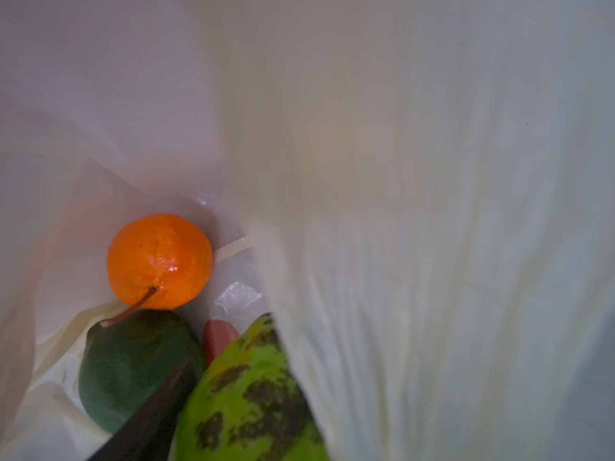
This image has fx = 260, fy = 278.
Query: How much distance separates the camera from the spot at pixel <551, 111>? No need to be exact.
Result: 14 cm.
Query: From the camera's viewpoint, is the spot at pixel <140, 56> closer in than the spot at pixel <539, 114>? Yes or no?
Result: No.
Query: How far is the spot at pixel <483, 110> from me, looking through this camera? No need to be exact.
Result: Estimated at 15 cm.
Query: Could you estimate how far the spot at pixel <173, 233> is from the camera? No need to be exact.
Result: The camera is 17 cm from the spot at pixel <173, 233>.
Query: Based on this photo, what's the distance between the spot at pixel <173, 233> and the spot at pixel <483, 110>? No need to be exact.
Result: It's about 20 cm.
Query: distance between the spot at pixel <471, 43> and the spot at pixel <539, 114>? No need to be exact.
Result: It comes to 5 cm.
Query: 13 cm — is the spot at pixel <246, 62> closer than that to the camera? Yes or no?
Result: No.
